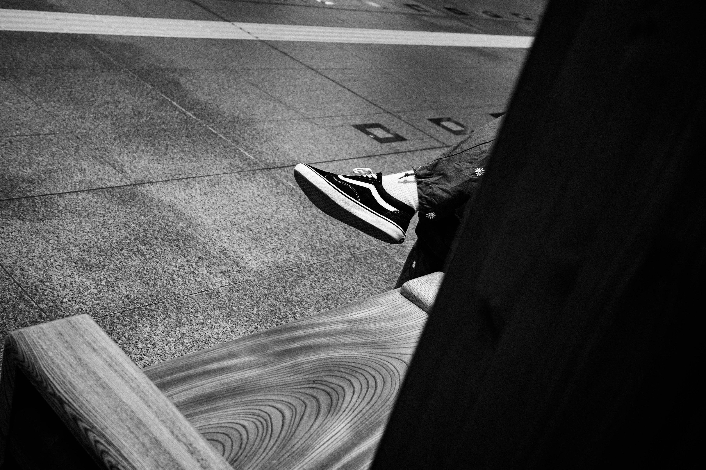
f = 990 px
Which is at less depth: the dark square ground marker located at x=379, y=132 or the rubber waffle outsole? Looks like the rubber waffle outsole.
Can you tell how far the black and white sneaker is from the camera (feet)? Around 6.7ft.
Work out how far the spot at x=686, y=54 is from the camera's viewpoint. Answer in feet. Close to 3.1ft.
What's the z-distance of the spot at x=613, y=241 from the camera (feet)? Around 3.2ft.
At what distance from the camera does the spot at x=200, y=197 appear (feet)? Its depth is about 8.0ft.
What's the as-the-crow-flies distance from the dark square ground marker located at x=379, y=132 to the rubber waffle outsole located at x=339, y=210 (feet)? My estimate is 4.0ft.
